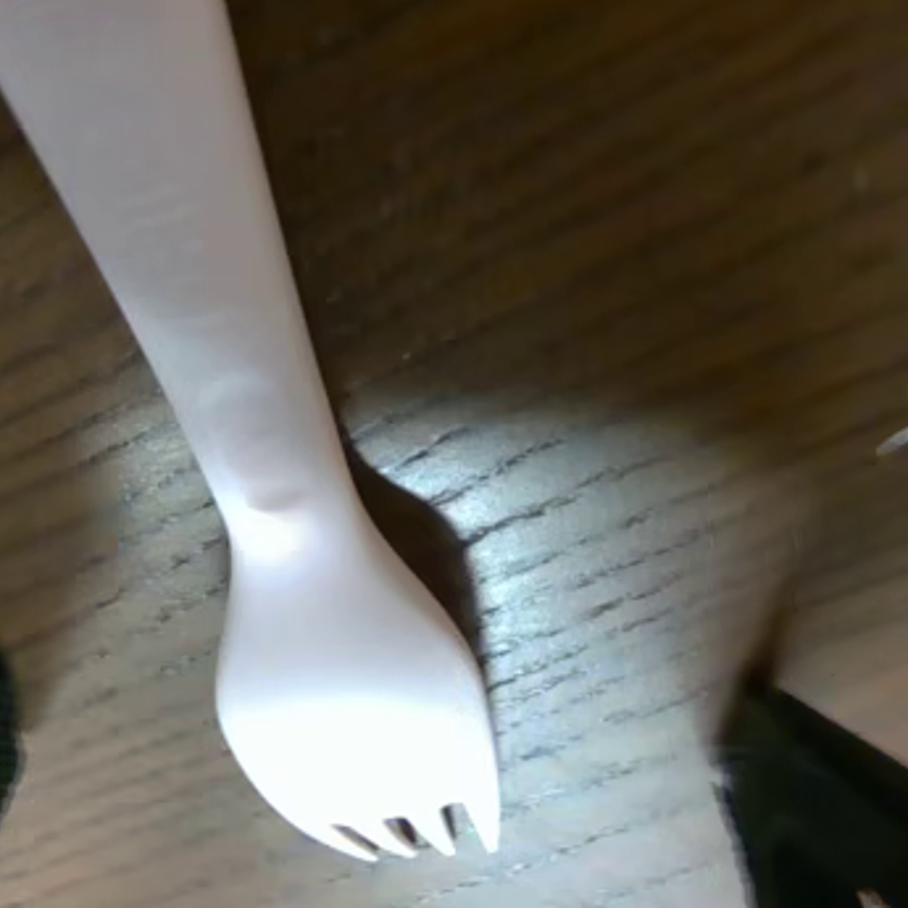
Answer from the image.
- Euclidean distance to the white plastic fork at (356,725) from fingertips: 1.1 cm
